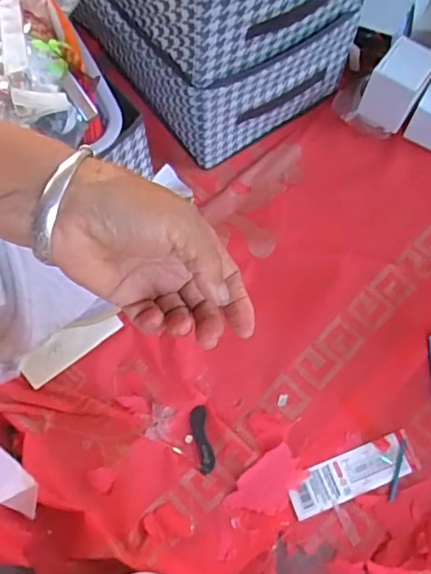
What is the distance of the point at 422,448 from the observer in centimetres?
65.1

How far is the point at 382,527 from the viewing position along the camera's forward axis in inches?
24.22

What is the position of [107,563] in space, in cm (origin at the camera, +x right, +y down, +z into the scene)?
(-12.6, 32.2, 59.7)

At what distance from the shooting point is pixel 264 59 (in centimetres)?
66.3

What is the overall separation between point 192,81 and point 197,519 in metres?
0.533

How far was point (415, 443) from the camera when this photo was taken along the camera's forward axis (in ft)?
2.146

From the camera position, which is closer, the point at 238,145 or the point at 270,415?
the point at 270,415

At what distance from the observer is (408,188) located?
2.602 ft

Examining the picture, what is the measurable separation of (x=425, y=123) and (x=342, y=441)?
502 millimetres

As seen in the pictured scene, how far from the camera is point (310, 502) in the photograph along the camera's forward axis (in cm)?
62.5

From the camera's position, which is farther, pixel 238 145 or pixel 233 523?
pixel 238 145

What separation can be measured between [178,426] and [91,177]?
47.6 cm

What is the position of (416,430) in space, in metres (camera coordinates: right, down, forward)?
(0.261, 0.188, 0.660)

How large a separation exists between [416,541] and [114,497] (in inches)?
14.44

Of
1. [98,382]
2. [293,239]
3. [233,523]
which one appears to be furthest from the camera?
[293,239]

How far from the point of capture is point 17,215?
250 mm

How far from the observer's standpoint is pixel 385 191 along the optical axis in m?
0.782

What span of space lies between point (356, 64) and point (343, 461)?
2.040 feet

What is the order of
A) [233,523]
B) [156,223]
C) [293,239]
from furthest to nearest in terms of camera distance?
[293,239], [233,523], [156,223]

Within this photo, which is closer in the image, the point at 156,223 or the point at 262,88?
the point at 156,223

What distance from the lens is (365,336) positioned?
711 mm

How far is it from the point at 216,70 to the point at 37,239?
460 mm

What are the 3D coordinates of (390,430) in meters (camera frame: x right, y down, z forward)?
(0.228, 0.187, 0.660)
